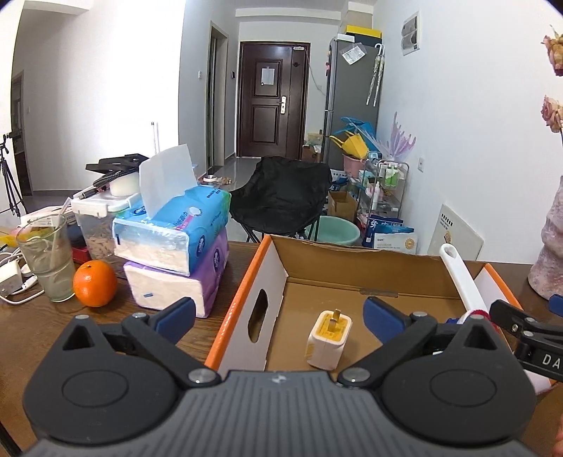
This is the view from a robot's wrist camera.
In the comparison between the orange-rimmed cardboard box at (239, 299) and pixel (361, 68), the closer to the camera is the orange-rimmed cardboard box at (239, 299).
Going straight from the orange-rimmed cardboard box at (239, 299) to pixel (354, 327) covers 149 mm.
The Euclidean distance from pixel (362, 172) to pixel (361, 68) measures 1176 mm.
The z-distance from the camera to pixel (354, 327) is 288 mm.
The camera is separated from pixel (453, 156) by 1124 mm.
